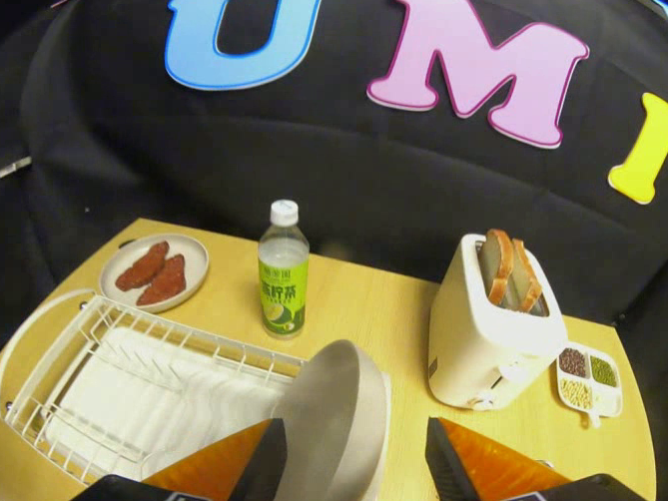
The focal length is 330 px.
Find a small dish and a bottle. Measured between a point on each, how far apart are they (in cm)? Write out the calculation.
Small dish: at (157, 270), depth ≈ 46.3 cm
Bottle: at (284, 268), depth ≈ 34.9 cm
Gap across the image ≈ 25.6 cm
Depth gap = 46.3 - 34.9 = 11.4 cm
Distance = √(gap across the image² + depth gap²) = √(25.6² + 11.4²) = 28.0 cm
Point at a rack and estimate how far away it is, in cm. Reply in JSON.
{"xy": [137, 388], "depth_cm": 32.4}
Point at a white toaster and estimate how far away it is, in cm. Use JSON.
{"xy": [486, 337], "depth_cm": 30.7}
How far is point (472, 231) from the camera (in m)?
0.602
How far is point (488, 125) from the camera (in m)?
0.449
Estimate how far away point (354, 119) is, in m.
0.464
